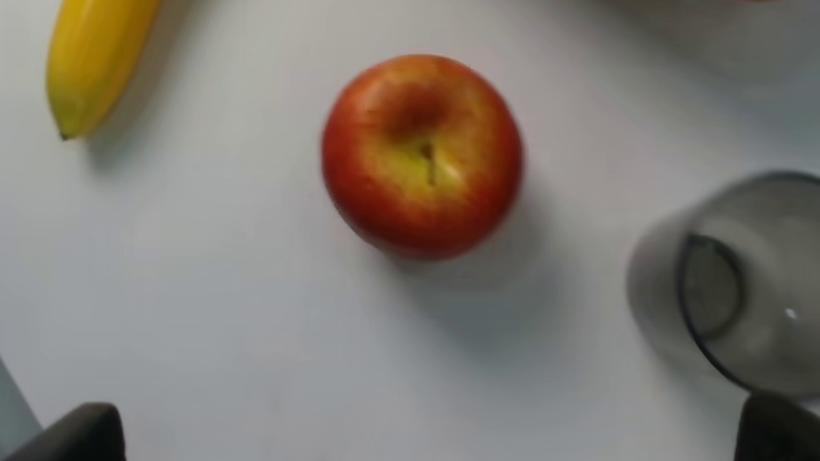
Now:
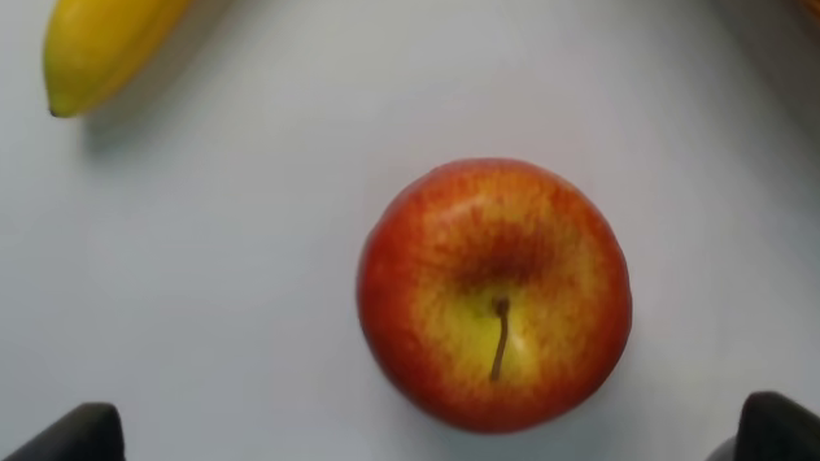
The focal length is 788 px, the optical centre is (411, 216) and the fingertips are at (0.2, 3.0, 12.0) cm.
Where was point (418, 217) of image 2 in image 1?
[349, 99]
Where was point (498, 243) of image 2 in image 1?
[408, 98]
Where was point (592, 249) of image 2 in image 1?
[474, 88]
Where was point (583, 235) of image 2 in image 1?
[465, 81]
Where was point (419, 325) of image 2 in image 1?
[371, 169]
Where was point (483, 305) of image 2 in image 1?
[414, 151]
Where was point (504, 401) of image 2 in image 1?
[448, 210]
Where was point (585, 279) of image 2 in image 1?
[476, 108]
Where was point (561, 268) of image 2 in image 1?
[457, 105]
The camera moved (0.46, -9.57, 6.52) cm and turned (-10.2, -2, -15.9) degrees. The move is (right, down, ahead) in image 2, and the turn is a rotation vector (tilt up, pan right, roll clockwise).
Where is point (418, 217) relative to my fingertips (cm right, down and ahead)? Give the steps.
Same point in image 1: (349, 99)
Lens distortion: small
Without the rotation = (349, 99) rotated by (10.2, 2, 15.9) degrees = (430, -57)
Parallax in y = -57 - 217 = -274 px
Pixels from centre = -57 - 216 = -273 px
Depth = (focal length * move down - pixels from centre * move ahead) / parallax = (788 * (-9.57) - (-273) * 6.52) / (-274) = (-7541.16 - (-1779.96)) / (-274) = -5761.2 / (-274) = 21.0 cm
Right of the camera = (x - centre x) * depth / focal length = (418 - 411) * 21.0 / 788 = 0.2 cm
Down from the camera = (y - centre y) * depth / focal length = (217 - 216) * 21.0 / 788 = 0.0 cm
Offset = (right, down, depth) - fingertips = (0.2, 0.0, 21.0) - (0.2, 3.0, 12.0) = (0.0, -3.0, 9.0) cm
Is that point where the fingertips would close? no
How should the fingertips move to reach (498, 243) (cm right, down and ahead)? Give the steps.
Same point in image 1: (408, 98)
Lens distortion: small
Without the rotation = (408, 98) rotated by (10.2, 2, 15.9) degrees = (490, -42)
Parallax in y = -42 - 243 = -285 px
Pixels from centre = -42 - 216 = -258 px
Depth = (focal length * move down - pixels from centre * move ahead) / parallax = (788 * (-9.57) - (-258) * 6.52) / (-285) = (-7541.16 - (-1682.16)) / (-285) = -5859 / (-285) = 20.6 cm
Right of the camera = (x - centre x) * depth / focal length = (498 - 411) * 20.6 / 788 = 2.3 cm
Down from the camera = (y - centre y) * depth / focal length = (243 - 216) * 20.6 / 788 = 0.7 cm
Offset = (right, down, depth) - fingertips = (2.3, 0.7, 20.6) - (0.2, 3.0, 12.0) = (2.1, -2.3, 8.6) cm
Is that point where the fingertips would close? no
